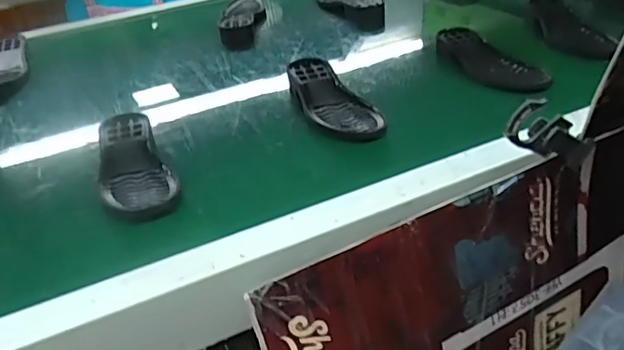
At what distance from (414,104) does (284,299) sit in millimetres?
344

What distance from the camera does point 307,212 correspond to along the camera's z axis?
519mm

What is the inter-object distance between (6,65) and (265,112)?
0.488 metres

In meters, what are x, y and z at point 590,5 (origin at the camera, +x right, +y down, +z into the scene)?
(0.575, -0.350, 1.147)

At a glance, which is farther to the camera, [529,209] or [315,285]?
[529,209]

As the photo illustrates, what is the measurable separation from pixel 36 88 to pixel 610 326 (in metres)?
0.829

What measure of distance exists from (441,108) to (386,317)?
29.8 cm

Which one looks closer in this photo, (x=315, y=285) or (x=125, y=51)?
(x=315, y=285)

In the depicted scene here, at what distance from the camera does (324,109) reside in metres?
0.691

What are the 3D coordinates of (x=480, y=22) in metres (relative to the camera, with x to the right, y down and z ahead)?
(0.409, -0.371, 1.355)

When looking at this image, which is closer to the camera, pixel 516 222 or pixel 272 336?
pixel 272 336

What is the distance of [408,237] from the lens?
507mm

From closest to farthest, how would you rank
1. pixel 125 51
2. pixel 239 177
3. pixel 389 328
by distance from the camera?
pixel 389 328, pixel 239 177, pixel 125 51

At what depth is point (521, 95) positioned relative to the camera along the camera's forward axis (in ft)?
2.359

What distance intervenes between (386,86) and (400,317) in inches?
13.30

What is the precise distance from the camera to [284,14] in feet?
3.482

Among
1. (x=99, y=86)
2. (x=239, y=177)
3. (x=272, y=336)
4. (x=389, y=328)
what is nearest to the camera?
(x=272, y=336)

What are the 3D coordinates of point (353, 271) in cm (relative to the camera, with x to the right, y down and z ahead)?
(3.7, 8.5, 49.1)

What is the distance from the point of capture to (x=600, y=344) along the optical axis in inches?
21.27

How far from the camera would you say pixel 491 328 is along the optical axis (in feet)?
1.975

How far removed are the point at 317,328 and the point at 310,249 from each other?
0.073 meters

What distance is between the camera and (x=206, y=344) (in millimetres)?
497

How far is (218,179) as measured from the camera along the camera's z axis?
1.945ft
